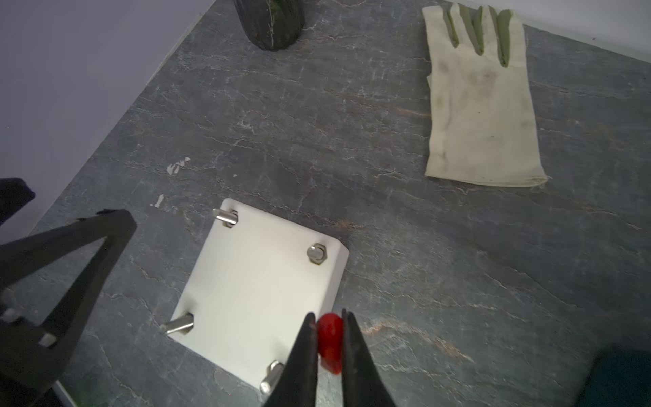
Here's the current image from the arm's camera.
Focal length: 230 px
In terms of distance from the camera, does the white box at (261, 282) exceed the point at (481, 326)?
no
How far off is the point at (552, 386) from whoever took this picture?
21.8 cm
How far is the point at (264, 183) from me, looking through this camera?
31.7 cm
